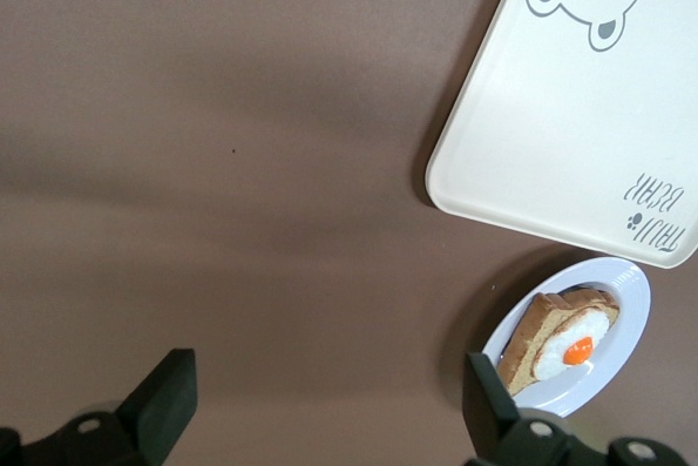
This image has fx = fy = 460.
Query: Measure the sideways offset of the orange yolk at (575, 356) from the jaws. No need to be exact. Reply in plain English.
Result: The left/right gap between the gripper fingers and the orange yolk at (575, 356) measures 22 cm right.
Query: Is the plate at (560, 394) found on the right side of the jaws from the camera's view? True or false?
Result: True
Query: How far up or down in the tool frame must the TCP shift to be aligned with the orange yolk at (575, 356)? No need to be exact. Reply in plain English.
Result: The gripper's vertical error to the orange yolk at (575, 356), expressed in its own frame, is 10 cm down.
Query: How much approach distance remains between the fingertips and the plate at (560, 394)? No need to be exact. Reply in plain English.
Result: The forward offset of the plate at (560, 394) from the gripper's fingertips along the tool axis is 32 cm.
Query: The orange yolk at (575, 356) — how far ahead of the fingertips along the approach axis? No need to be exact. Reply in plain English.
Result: The along-axis distance from the fingertips to the orange yolk at (575, 356) works out to 26 cm.
